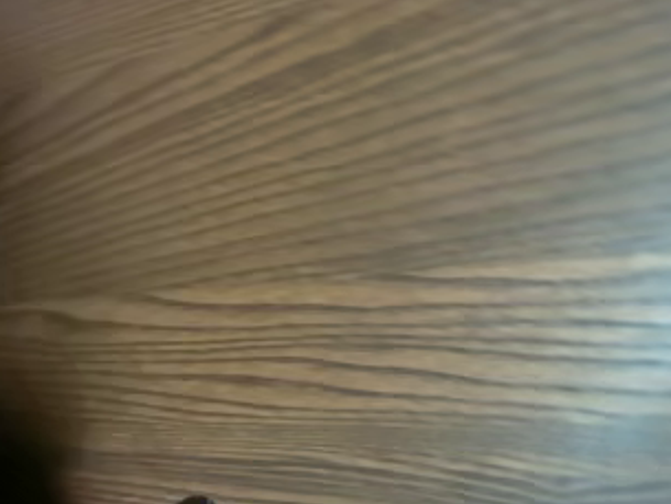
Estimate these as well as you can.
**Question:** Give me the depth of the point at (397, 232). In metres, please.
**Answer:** 0.279

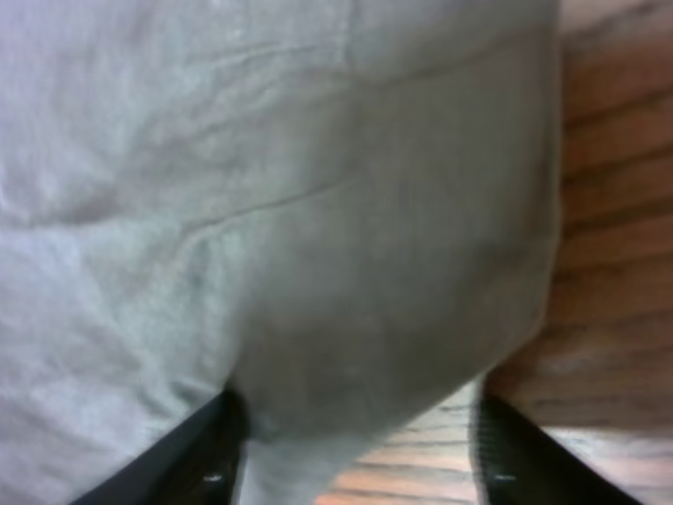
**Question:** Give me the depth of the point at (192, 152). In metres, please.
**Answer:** 0.101

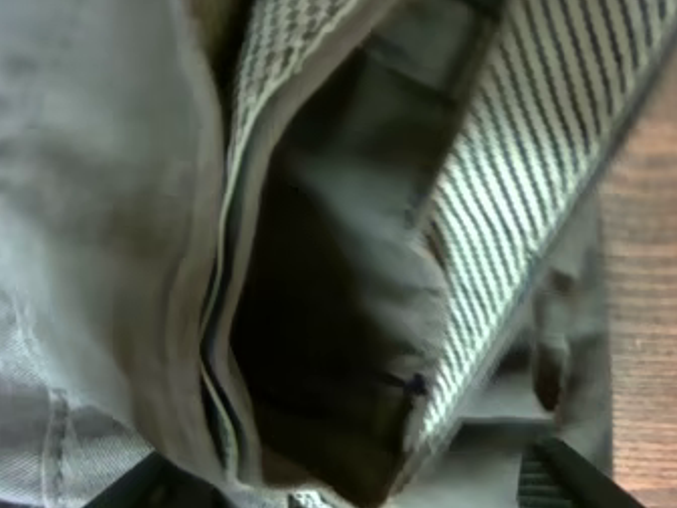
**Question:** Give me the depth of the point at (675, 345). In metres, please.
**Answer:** 0.142

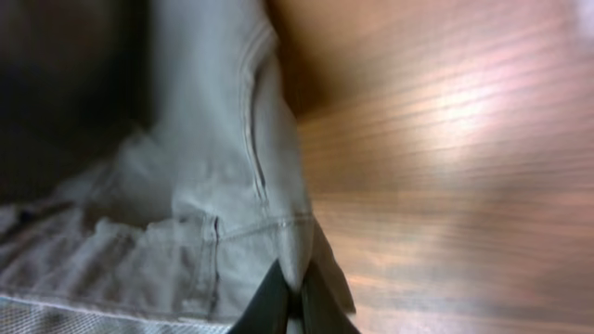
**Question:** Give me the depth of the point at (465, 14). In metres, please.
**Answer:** 0.223

